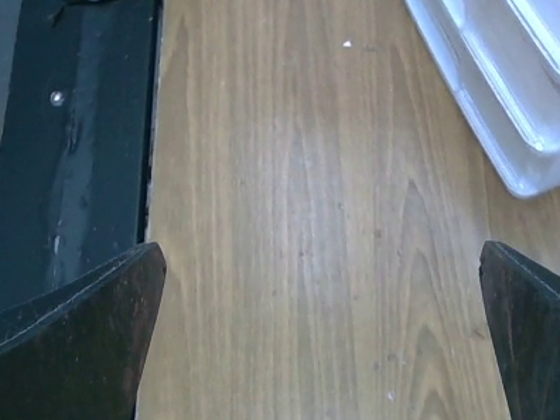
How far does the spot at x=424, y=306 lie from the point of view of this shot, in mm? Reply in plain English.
The depth of the spot at x=424, y=306 is 326 mm.
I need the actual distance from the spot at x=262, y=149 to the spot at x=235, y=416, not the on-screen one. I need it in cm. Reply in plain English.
Measured in 3D, the distance from the spot at x=262, y=149 to the spot at x=235, y=416 is 17.2 cm.
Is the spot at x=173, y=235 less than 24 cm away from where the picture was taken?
no
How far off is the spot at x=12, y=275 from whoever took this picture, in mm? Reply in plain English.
The camera is separated from the spot at x=12, y=275 by 424 mm.
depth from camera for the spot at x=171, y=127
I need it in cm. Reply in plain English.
From the viewpoint of this photo, the spot at x=171, y=127 is 41.6 cm away.
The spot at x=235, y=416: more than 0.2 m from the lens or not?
yes
